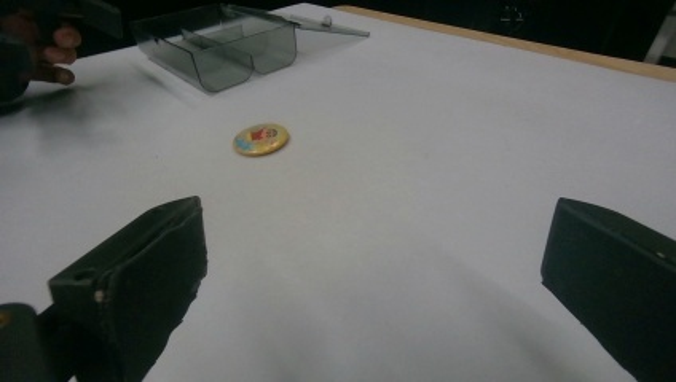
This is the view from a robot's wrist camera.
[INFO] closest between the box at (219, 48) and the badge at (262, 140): badge
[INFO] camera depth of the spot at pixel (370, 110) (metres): 0.311
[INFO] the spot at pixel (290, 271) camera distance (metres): 0.181
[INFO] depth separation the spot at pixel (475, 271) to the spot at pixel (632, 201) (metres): 0.031
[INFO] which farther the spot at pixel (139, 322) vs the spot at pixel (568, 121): spot at pixel (568, 121)
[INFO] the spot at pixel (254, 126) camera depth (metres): 0.290
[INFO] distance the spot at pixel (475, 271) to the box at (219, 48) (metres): 0.307
